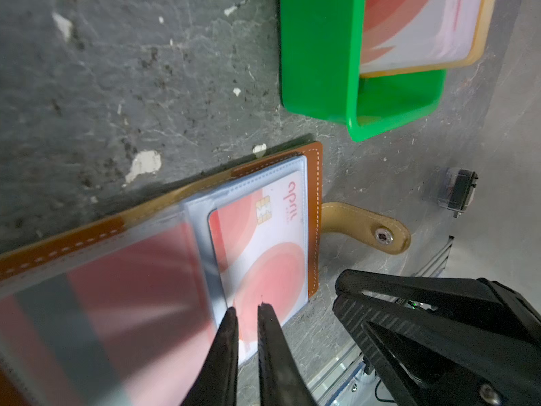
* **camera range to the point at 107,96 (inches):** 2.4
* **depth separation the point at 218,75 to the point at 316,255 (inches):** 2.8
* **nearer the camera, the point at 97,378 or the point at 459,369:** point at 97,378
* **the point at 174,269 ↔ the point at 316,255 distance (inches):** 3.8
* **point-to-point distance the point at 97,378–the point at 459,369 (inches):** 6.1
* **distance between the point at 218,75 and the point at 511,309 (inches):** 6.9
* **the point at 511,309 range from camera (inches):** 5.1
